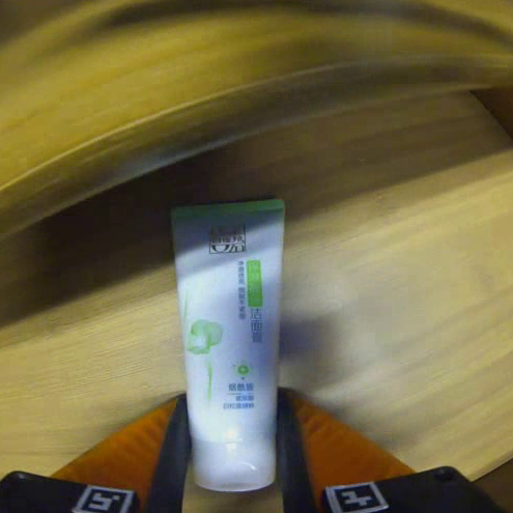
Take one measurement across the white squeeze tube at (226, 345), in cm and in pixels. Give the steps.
Physical span ≈ 3.9 cm
Edges: (182, 345), (278, 345)
Apparent span = 278 - 182 = 96 px
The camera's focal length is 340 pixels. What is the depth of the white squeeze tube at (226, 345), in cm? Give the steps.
Depth = focal length * physical span / apparent span = 340 * 3.9 / 96 = 13.8 cm
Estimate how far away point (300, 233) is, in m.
0.152
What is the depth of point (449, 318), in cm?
14.3
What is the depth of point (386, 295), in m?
0.147
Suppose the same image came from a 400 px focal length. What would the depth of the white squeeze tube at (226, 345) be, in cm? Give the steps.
Depth = focal length * physical span / apparent span = 400 * 3.9 / 96 = 16.2 cm
